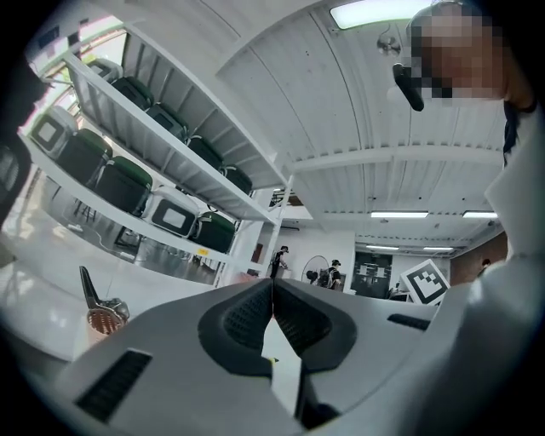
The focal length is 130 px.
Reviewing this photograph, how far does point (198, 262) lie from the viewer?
370.6cm

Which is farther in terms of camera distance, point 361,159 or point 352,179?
point 352,179

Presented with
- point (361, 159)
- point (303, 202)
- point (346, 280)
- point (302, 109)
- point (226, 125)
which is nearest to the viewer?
point (226, 125)

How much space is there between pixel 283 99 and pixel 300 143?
2.516 feet

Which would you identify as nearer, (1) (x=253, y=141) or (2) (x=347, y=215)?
(1) (x=253, y=141)

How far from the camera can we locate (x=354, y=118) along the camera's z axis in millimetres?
1291

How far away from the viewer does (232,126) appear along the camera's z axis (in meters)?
0.84

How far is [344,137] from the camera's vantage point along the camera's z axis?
5.274 ft

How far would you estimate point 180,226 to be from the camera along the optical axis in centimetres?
69.3

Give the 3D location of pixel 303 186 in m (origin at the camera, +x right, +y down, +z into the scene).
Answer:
(0.714, -0.691, 2.867)

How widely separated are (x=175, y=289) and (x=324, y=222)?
4.25 metres

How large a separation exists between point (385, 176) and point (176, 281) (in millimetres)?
3366

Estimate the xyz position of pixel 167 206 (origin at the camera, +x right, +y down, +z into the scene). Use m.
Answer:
(-0.597, -0.055, 0.617)

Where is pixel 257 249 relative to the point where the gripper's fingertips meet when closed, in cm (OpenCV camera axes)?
(-63.2, 134.3, 523.9)

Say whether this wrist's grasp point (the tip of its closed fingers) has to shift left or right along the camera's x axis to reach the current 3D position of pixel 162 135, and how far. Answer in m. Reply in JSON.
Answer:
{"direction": "left", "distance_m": 0.542}

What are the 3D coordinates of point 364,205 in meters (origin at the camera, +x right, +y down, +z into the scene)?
(2.342, -0.269, 2.895)

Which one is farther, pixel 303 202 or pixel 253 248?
pixel 303 202

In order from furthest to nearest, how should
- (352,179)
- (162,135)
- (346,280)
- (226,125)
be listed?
(346,280) > (352,179) > (226,125) > (162,135)

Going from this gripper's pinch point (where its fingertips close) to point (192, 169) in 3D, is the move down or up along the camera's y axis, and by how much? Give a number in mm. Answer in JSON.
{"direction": "up", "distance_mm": 357}

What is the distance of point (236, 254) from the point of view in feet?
4.79

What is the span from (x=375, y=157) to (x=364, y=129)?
436 mm

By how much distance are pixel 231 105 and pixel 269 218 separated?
5.221ft

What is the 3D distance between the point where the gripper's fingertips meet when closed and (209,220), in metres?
0.85

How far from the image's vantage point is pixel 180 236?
0.70m

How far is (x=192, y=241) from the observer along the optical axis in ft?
2.58

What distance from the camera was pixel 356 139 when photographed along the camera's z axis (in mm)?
1547

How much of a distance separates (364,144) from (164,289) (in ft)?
9.32
